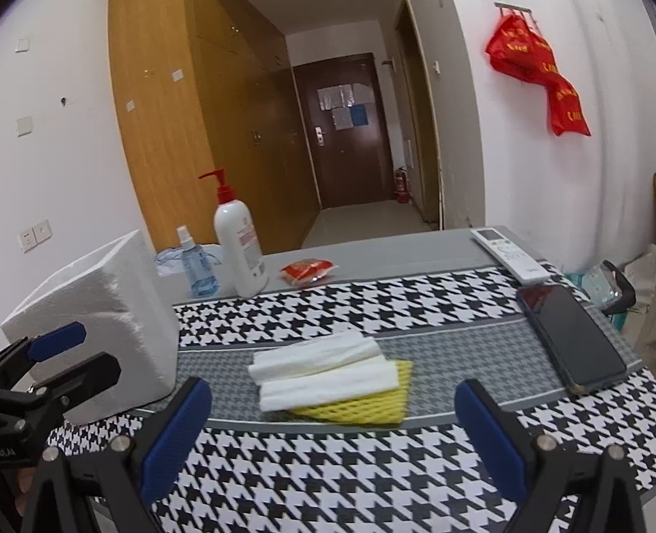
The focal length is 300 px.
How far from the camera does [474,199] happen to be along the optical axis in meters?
1.332

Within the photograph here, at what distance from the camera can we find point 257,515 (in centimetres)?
14.5

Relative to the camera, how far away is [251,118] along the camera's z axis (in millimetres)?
1894

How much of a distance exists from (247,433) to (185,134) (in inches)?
60.52

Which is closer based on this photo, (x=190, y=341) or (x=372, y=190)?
(x=190, y=341)

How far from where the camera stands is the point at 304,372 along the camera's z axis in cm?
24.6

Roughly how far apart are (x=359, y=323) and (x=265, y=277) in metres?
0.199

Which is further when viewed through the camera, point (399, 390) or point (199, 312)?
point (199, 312)

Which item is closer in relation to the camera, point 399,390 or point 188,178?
point 399,390

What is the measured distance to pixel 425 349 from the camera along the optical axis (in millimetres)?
270

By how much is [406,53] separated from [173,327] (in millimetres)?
2813

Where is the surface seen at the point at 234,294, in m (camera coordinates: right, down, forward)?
(-0.154, 0.044, 0.466)

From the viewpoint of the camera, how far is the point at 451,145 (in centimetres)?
153.7

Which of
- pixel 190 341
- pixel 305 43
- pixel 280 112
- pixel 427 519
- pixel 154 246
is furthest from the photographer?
pixel 305 43

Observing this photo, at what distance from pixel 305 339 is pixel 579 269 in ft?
5.629

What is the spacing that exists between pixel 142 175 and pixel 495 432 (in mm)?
1866

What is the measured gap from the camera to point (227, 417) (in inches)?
9.29

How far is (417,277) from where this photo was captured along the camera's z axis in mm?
399

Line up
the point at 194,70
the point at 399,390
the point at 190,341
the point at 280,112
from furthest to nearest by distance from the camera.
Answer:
the point at 280,112 → the point at 194,70 → the point at 190,341 → the point at 399,390

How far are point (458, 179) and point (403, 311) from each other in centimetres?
149.5

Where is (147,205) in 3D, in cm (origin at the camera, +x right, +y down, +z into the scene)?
(-107.6, -39.3, 150.4)

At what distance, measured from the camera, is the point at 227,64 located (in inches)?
59.33

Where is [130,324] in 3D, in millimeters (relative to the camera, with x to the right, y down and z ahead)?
(-191, 51, 233)
